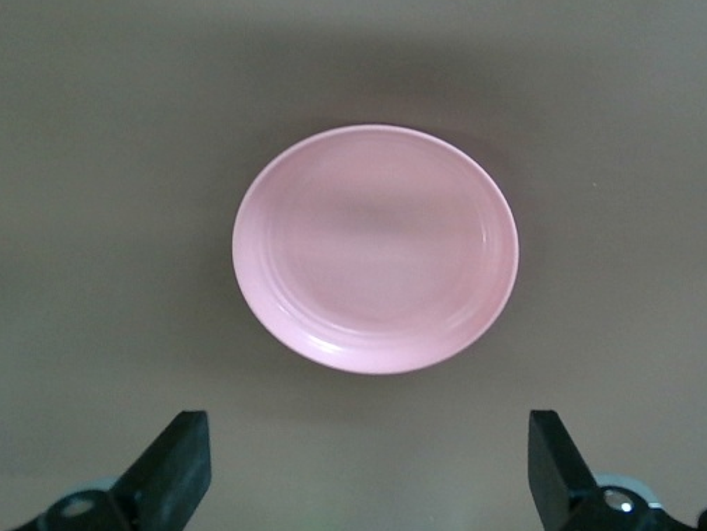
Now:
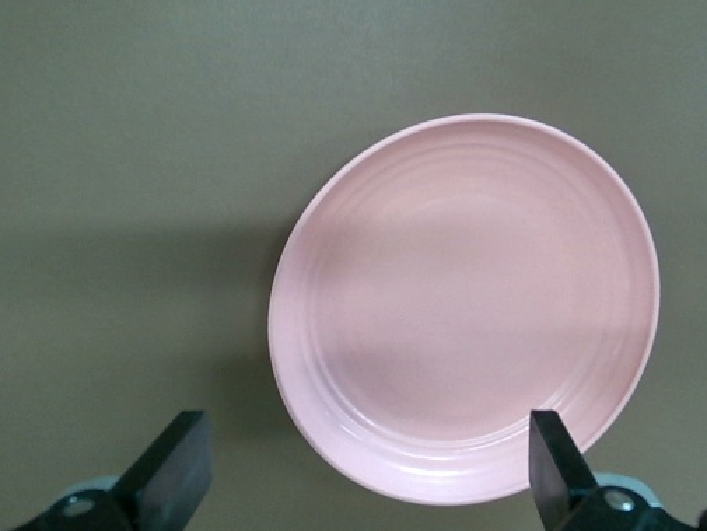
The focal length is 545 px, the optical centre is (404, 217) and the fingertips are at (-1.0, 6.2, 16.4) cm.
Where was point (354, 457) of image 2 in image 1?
[290, 331]
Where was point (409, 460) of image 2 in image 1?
[331, 339]
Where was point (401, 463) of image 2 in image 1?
[324, 340]
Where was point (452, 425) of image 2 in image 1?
[364, 321]
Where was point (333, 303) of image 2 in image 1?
[282, 230]
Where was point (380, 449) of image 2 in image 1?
[310, 328]
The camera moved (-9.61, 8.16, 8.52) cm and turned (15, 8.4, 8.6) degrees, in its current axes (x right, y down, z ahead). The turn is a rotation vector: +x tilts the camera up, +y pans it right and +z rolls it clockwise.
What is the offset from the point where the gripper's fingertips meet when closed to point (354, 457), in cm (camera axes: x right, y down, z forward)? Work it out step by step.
In image 1: (290, 331)
Lens distortion: small
Corrected for the turn = (290, 331) rotated by (-15, -8.4, -8.6) degrees = (220, 527)
Shift in x = 220 - 354 = -134 px
Pixels from centre = 220 - 404 = -184 px
Depth = (focal length * move right - pixels from centre * move ahead) / shift = (545 * (-9.61) - (-184) * 8.52) / (-134) = (-5237.45 - (-1567.68)) / (-134) = -3669.77 / (-134) = 27.4 cm
Right of the camera = (x - centre x) * depth / focal length = (354 - 404) * 27.4 / 545 = -2.5 cm
Down from the camera = (y - centre y) * depth / focal length = (457 - 217) * 27.4 / 545 = 12.1 cm
Offset = (right, down, depth) - fingertips = (-2.5, 12.1, 27.4) - (-1.0, 6.2, 16.4) = (-1.5, 5.9, 11.0) cm
Between the fingers? no
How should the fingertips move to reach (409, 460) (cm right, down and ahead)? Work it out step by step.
In image 1: (331, 339)
Lens distortion: small
Corrected for the turn = (331, 339) rotated by (-15, -8.4, -8.6) degrees = (269, 526)
Shift in x = 269 - 409 = -140 px
Pixels from centre = 269 - 404 = -135 px
Depth = (focal length * move right - pixels from centre * move ahead) / shift = (545 * (-9.61) - (-135) * 8.52) / (-140) = (-5237.45 - (-1150.2)) / (-140) = -4087.25 / (-140) = 29.2 cm
Right of the camera = (x - centre x) * depth / focal length = (409 - 404) * 29.2 / 545 = 0.3 cm
Down from the camera = (y - centre y) * depth / focal length = (460 - 217) * 29.2 / 545 = 13.0 cm
Offset = (right, down, depth) - fingertips = (0.3, 13.0, 29.2) - (-1.0, 6.2, 16.4) = (1.3, 6.8, 12.8) cm
Between the fingers? no
